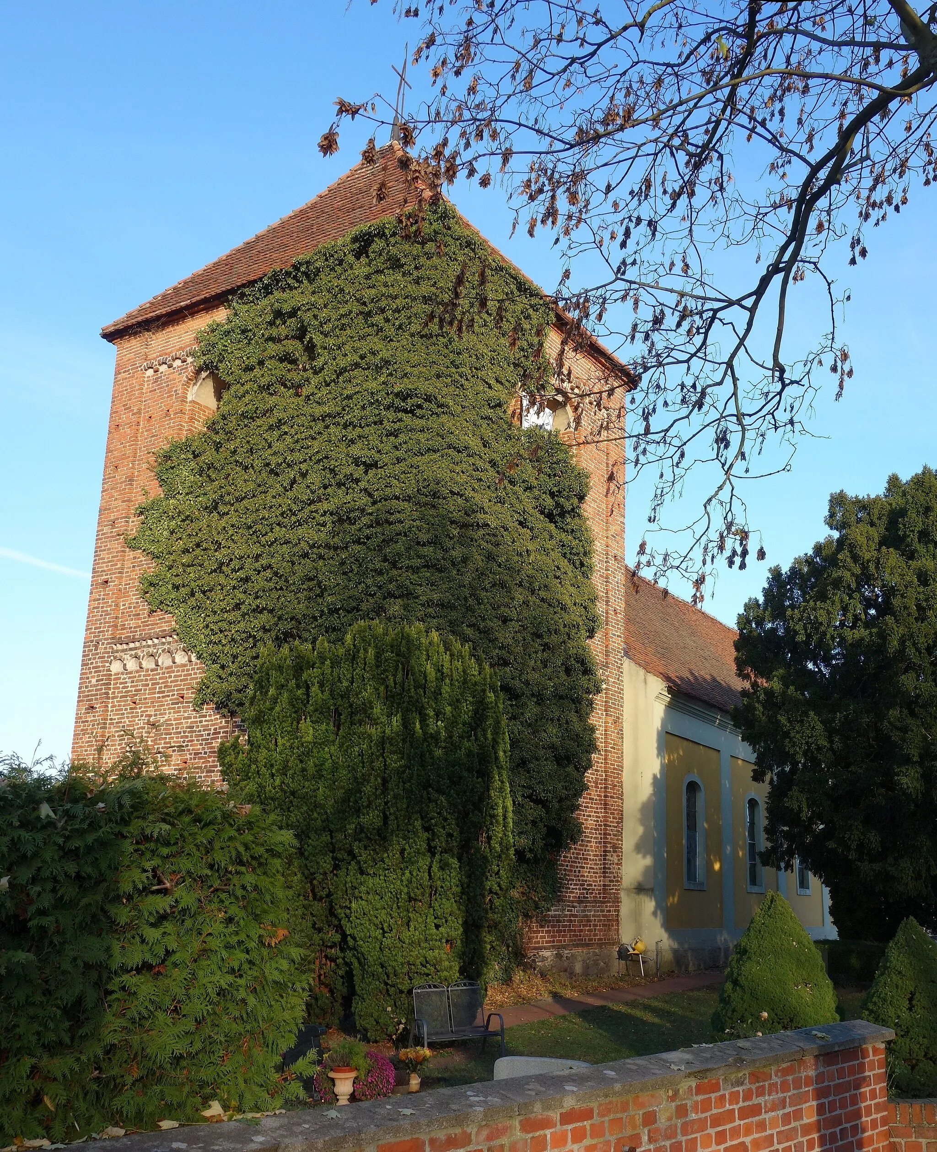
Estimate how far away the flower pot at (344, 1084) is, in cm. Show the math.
Edges: (342, 1067), (342, 1105)
Actual size ≈ 31.5 cm
Size in pixels = 1105 - 1067 = 38 px
Focal length ≈ 1030 px
Depth = focal length · actual size / size in pixels = 1030 · 31.5 / 38 = 853.8 cm
